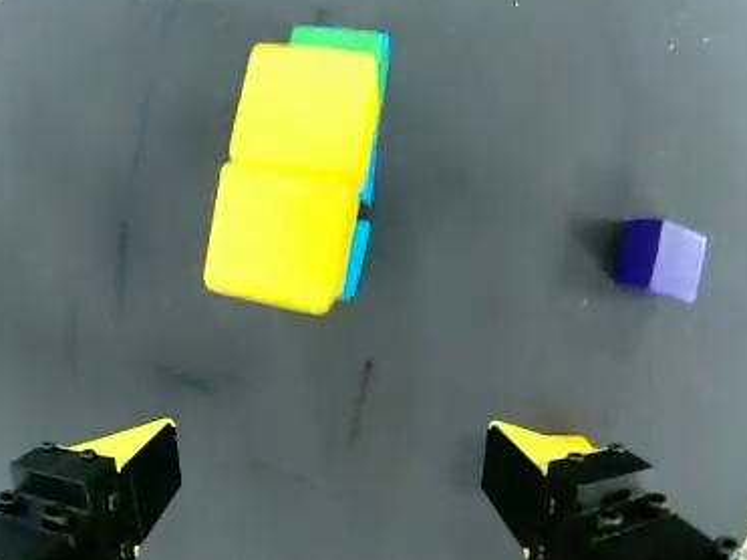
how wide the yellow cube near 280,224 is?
Best guess: 0.033 meters.
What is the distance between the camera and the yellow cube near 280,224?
It's about 0.094 meters away.
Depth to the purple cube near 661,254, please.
The purple cube near 661,254 sits about 0.132 meters away.
